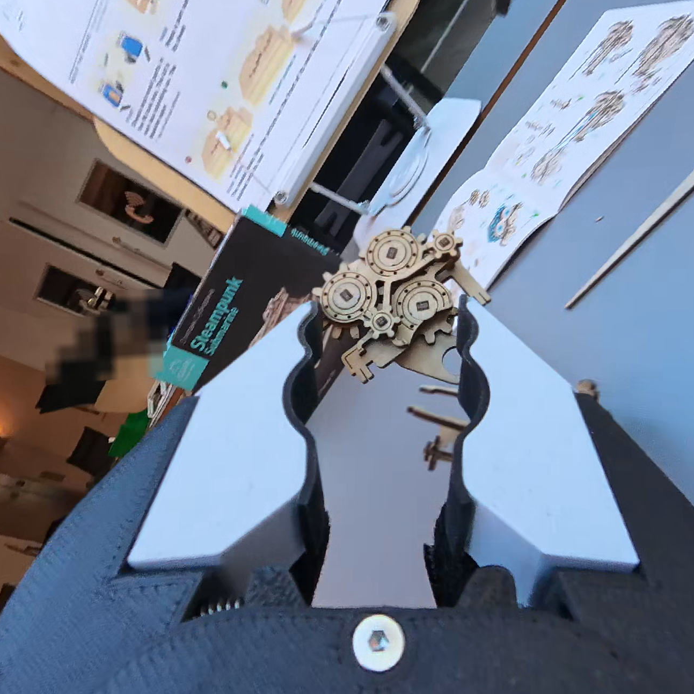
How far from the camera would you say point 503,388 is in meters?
0.091

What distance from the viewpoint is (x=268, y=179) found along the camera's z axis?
1.572 feet

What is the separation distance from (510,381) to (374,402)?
0.313 meters

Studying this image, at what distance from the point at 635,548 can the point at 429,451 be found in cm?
15.1

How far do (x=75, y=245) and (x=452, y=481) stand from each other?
17.413 ft

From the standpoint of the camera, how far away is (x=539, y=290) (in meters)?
0.276

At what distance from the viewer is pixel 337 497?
1.274ft

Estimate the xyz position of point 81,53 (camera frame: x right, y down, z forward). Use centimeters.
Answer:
(-26.7, -30.5, 47.8)

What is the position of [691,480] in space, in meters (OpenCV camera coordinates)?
(0.139, 0.053, 0.159)

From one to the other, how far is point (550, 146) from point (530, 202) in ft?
0.165

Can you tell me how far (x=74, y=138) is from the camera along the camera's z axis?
13.700 feet

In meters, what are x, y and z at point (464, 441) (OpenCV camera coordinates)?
(0.023, 0.018, 0.079)

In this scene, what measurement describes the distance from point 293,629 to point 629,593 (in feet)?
0.146

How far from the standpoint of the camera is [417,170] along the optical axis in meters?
0.544

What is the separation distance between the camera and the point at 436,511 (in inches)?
10.80

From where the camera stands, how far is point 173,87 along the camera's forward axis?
1.546 feet

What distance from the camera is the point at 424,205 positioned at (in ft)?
1.654
